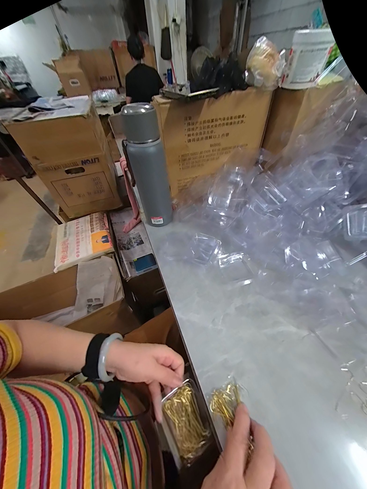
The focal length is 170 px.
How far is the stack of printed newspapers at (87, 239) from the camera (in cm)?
89.4
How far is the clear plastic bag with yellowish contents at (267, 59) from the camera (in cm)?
35.0
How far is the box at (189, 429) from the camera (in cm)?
25.4
